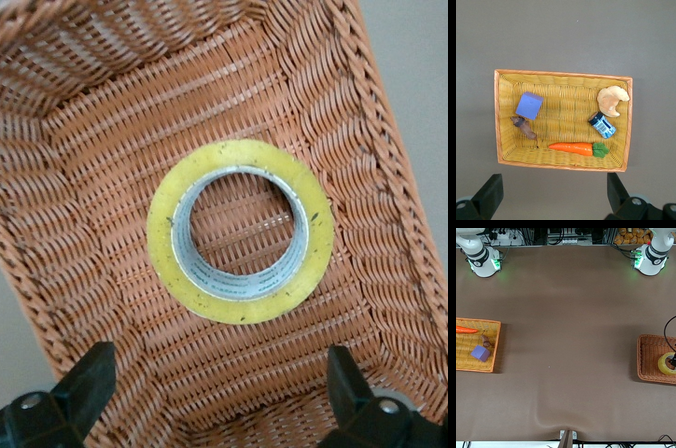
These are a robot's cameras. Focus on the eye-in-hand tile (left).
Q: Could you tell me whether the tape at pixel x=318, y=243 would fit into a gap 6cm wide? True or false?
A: false
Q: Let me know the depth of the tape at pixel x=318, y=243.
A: The z-distance from the camera to the tape at pixel x=318, y=243 is 8.6in.
